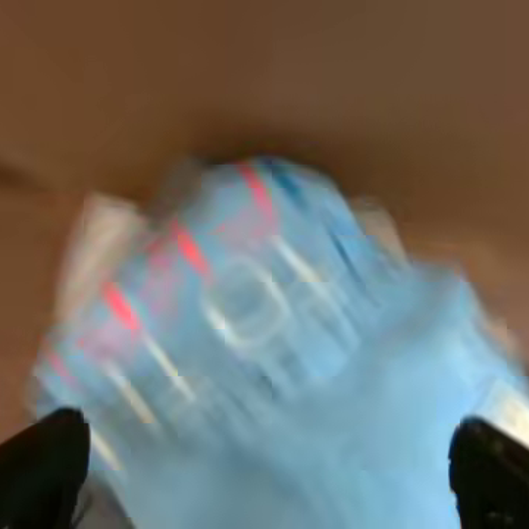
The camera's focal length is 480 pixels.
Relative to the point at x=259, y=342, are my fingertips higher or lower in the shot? Lower.
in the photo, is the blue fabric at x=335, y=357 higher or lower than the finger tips Higher.
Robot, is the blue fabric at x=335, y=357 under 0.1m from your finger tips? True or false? False.
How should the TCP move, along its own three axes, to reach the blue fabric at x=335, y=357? 0.036m right, then 0.094m down, then 0.150m forward.
